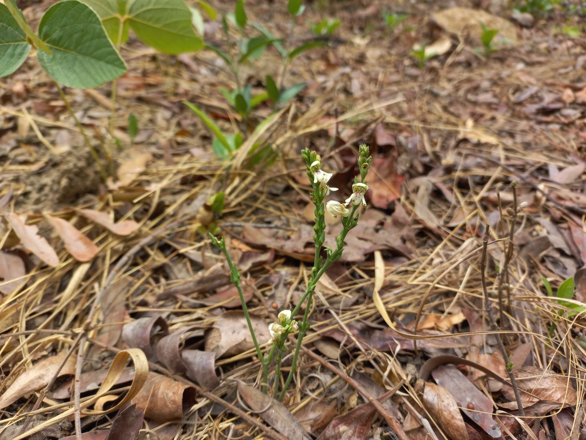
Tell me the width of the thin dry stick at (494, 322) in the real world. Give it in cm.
0.3
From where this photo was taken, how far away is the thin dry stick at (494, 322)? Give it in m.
0.261
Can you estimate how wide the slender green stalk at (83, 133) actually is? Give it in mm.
3
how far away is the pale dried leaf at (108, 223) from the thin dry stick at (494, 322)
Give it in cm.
33.0
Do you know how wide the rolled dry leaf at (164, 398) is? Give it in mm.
30
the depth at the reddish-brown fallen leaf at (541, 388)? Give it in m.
0.270
